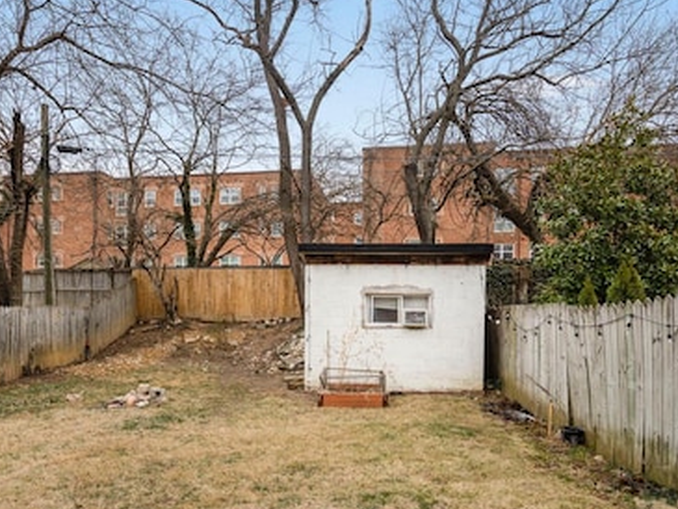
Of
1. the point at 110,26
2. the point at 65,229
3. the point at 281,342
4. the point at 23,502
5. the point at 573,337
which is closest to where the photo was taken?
the point at 23,502

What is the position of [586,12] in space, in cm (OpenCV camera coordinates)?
(576, -563, 1424)

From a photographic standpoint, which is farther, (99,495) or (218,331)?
(218,331)

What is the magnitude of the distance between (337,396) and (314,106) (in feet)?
30.9

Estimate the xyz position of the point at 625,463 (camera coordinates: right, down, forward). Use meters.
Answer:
(2.69, 1.99, 5.29)

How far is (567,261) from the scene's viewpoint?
10108mm

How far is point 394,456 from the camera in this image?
5.69 meters

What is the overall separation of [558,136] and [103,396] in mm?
12217

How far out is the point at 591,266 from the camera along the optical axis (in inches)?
392

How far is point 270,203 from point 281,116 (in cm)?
643

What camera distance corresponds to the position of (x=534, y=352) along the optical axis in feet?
26.9

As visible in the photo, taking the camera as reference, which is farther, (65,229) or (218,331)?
(65,229)

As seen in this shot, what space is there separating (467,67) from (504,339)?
7.98 m

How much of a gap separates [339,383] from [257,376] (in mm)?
2996

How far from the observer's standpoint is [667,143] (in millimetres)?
14798

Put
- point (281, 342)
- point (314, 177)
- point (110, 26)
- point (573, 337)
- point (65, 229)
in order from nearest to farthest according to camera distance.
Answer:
1. point (573, 337)
2. point (110, 26)
3. point (281, 342)
4. point (314, 177)
5. point (65, 229)

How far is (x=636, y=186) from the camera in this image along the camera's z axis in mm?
10027

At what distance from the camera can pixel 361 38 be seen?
15.9 m

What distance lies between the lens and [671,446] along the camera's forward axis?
461cm

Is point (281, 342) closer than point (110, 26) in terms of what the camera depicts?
No

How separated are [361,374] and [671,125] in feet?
33.9

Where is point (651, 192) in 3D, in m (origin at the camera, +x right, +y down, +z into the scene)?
(5.20, -0.99, 9.92)

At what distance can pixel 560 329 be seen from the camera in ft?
23.6
